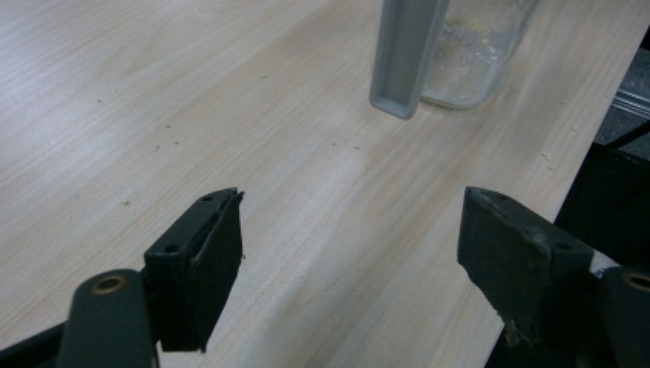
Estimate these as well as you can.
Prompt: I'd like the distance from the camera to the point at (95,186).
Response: Approximately 16.1 centimetres

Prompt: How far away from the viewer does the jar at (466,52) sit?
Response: Approximately 19.8 centimetres

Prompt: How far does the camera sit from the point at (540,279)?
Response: Approximately 6.4 centimetres

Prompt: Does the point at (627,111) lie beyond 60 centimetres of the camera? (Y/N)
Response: Y

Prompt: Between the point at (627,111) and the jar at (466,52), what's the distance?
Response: Approximately 122.0 centimetres

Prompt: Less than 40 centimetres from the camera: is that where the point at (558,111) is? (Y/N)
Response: Y

